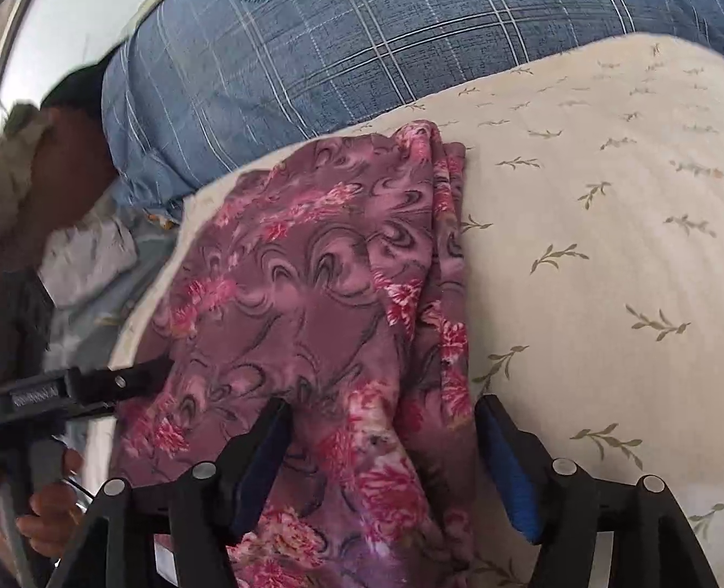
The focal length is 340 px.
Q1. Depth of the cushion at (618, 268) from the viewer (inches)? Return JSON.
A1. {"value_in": 4.1}

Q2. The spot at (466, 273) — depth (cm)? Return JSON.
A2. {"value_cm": 14.3}

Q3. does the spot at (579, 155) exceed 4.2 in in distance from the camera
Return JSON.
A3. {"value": true}

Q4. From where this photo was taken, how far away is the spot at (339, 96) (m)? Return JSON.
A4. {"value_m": 0.374}

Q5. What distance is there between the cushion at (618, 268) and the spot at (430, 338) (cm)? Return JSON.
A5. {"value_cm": 8.2}

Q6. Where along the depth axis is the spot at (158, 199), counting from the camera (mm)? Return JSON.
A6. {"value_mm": 516}

